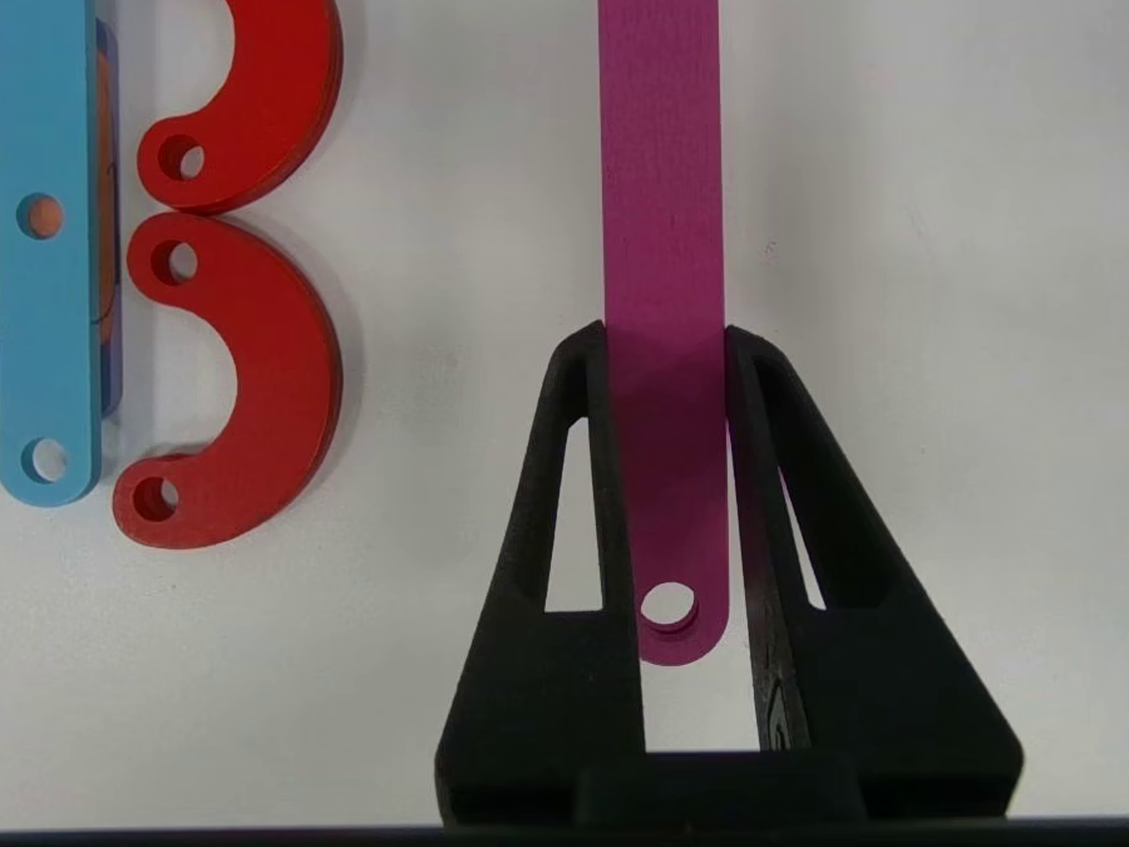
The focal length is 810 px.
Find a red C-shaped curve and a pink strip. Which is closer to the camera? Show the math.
Red C-shaped curve: pixel (246, 292), depth ≈ 17.0 cm
Pink strip: pixel (664, 387), depth ≈ 12.4 cm
Depths: 12.4 < 17.0
Answer: pink strip
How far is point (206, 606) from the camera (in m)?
0.181
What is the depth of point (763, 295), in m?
0.178
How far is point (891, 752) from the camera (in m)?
0.066
